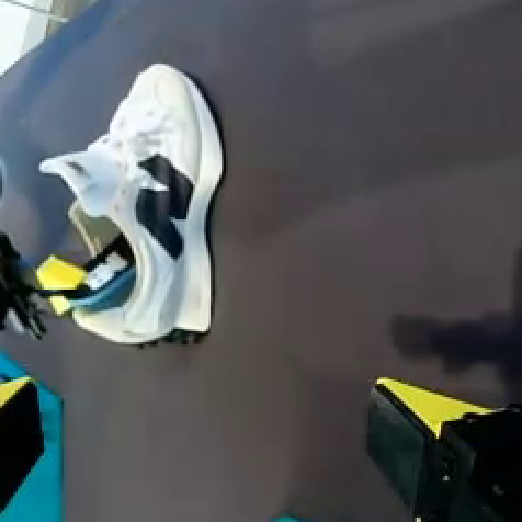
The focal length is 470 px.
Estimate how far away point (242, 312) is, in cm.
41.9
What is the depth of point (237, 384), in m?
0.411
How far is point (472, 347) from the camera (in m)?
0.270
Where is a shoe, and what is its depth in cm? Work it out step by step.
Position in the image: (150, 174)
Edge pixels: (119, 107), (171, 331)
Size in pixels = sqrt((171 - 119)^2 + (331 - 107)^2) = 230 px
Actual size ≈ 22.4 cm
Distance = focal length * actual size / size in pixels = 470 * 22.4 / 230 = 45.8 cm
